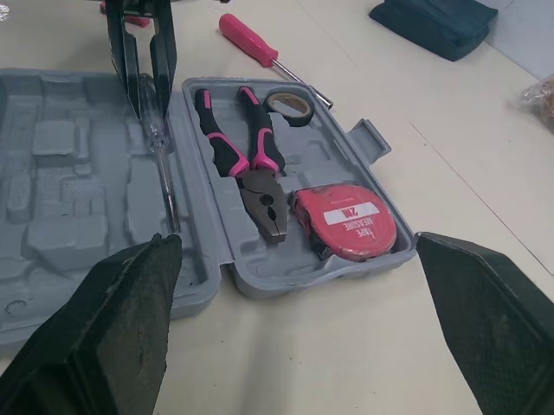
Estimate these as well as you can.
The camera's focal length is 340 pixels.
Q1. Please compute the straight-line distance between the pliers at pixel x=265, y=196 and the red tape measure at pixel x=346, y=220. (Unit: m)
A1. approx. 0.05m

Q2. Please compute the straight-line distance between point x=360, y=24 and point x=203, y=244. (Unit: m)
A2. approx. 0.50m

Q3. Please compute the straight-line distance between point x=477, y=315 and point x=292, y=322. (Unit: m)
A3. approx. 0.12m

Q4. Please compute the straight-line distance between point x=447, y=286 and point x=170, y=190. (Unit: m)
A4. approx. 0.16m

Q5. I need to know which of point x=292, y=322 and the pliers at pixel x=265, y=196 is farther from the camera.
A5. the pliers at pixel x=265, y=196

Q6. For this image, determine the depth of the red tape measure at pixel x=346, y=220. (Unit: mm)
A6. approx. 210mm

